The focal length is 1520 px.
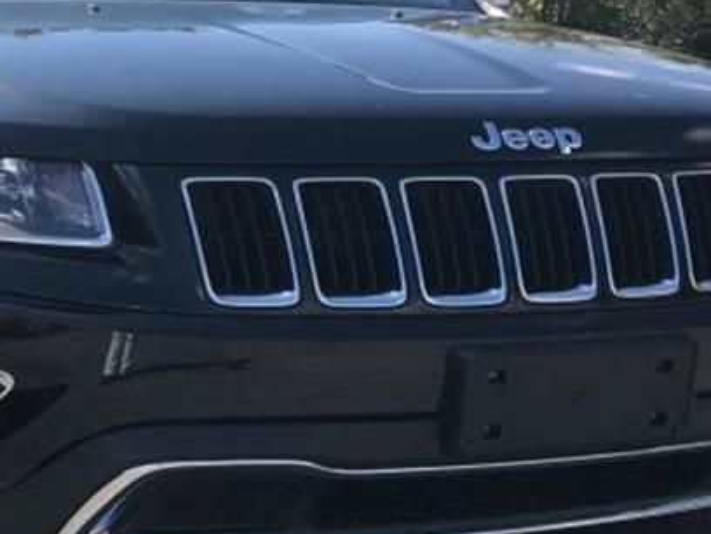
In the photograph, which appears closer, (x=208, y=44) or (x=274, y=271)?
(x=274, y=271)

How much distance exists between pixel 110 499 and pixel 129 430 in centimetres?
12

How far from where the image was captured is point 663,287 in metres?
2.74

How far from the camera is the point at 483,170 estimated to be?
2618 millimetres

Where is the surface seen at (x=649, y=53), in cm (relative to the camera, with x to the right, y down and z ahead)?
(66, -48, 350)

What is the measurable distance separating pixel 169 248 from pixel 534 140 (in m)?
0.69

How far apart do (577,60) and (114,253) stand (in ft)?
4.05

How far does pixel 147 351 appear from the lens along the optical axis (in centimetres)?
235

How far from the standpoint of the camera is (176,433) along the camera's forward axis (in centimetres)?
238

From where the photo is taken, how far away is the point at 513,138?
8.71 ft

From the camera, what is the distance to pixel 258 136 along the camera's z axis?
8.15 ft

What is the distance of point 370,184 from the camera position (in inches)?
99.8

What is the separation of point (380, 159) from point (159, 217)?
39 cm

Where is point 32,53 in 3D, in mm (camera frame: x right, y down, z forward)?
(-589, -390, 2737)

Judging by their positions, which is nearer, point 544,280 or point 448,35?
point 544,280

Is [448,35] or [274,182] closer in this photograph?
[274,182]

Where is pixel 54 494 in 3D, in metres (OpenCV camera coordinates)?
(-0.48, 0.36, 2.38)

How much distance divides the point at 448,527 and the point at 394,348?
1.29 feet

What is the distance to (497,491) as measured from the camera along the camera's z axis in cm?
275

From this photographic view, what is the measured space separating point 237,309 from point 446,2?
2.08 metres

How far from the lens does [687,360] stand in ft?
8.79
